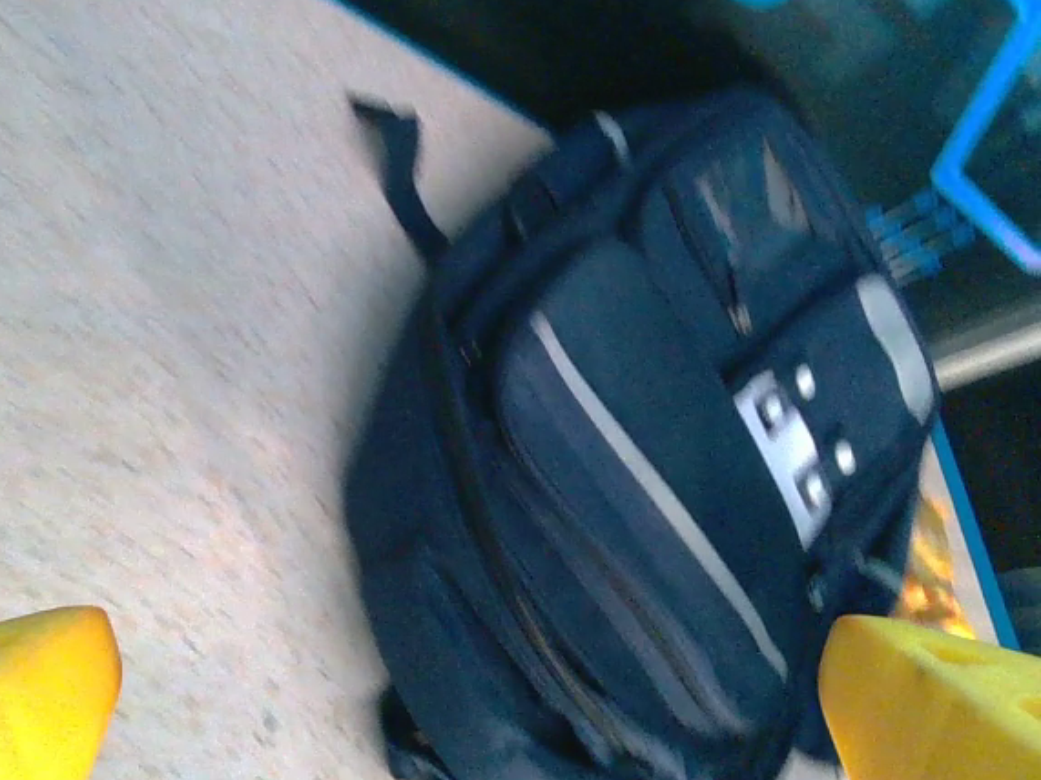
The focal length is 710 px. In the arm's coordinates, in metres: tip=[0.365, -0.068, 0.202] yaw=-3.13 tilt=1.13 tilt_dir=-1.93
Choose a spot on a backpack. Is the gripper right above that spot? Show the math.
Backpack: at (633, 472)
Going straight down, the gripper lands at: (110, 734)
Offset right in the image ≈ 0.187 m
Offset up in the image ≈ 0.119 m
Image right, in the arm's axes = (cos(yaw), sin(yaw)) = (cos(-3.13), sin(-3.13)) = (-1.000, -0.012)
Image up, in the arm's axes = (-sin(yaw), cos(yaw)) = (0.012, -1.000)
Move = offset right × image right + offset up × image up = 0.187 × (-1.000, -0.012) + 0.119 × (0.012, -1.000) = (-0.186, -0.121) m
Target = tip + move = (0.365, -0.068) + (-0.186, -0.121) = (0.179, -0.189) m
Distance to move = √((-0.186)² + (-0.121)²) = 0.222 m
Lined up (within 0.02 m)? 0.222 ≥ 0.02, so no
